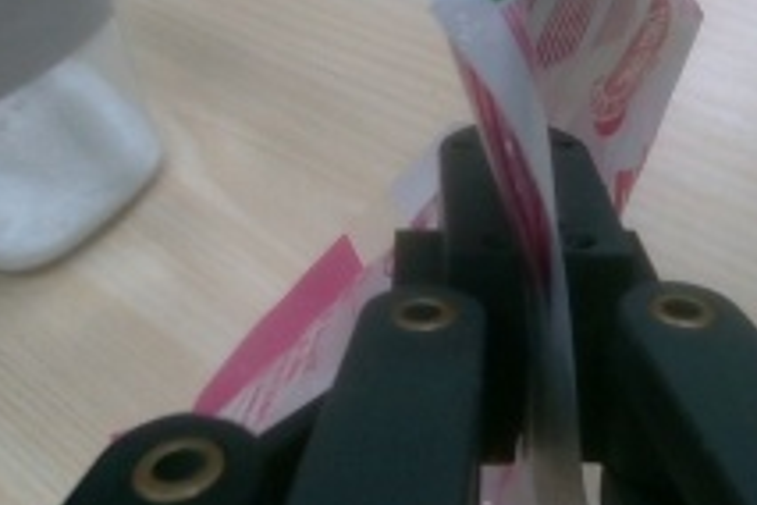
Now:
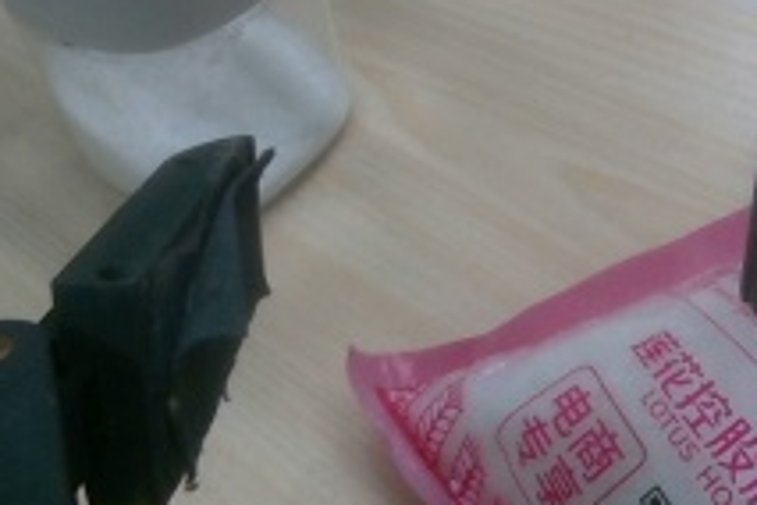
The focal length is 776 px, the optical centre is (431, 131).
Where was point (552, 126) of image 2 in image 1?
[348, 178]
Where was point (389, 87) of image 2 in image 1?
[205, 137]
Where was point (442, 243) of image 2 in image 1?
[228, 290]
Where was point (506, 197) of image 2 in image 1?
[294, 246]
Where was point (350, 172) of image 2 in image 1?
[154, 221]
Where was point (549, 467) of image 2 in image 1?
hidden
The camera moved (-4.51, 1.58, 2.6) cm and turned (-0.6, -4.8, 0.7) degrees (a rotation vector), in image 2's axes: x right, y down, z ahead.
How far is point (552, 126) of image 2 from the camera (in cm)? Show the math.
Match in image 1: (348, 178)
Lens distortion: small
With the camera's turn undone = (348, 178) rotated by (0.6, 4.8, -0.7) degrees = (414, 170)
Shift in x = 414 - 552 = -138 px
Pixels from centre = 414 - 431 = -17 px
Depth = (focal length * move right - pixels from centre * move ahead) / shift = (776 * (-4.51) - (-17) * 2.6) / (-138) = (-3499.76 - (-44.2)) / (-138) = -3455.56 / (-138) = 25.0 cm
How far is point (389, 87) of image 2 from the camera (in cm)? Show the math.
Match in image 1: (205, 137)
Lens distortion: small
With the camera's turn undone = (205, 137) rotated by (0.6, 4.8, -0.7) degrees = (274, 131)
Shift in x = 274 - 389 = -115 px
Pixels from centre = 274 - 431 = -157 px
Depth = (focal length * move right - pixels from centre * move ahead) / shift = (776 * (-4.51) - (-157) * 2.6) / (-115) = (-3499.76 - (-408.2)) / (-115) = -3091.56 / (-115) = 26.9 cm
